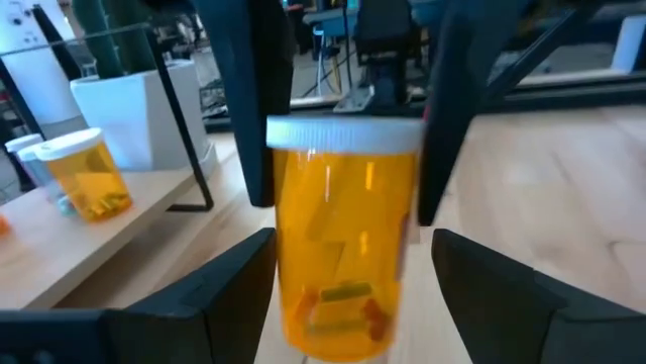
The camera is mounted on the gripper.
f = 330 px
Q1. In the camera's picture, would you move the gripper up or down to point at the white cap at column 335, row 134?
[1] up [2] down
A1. [1]

